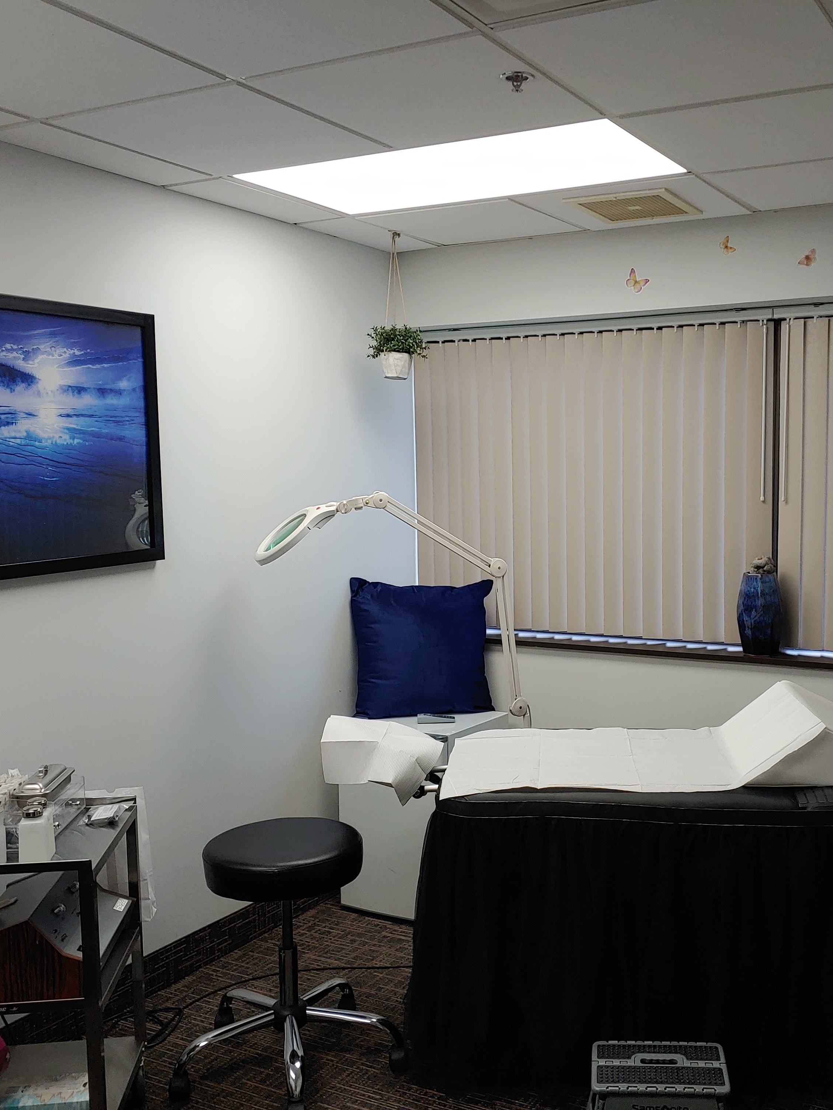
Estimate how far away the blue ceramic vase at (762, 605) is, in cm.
378.2
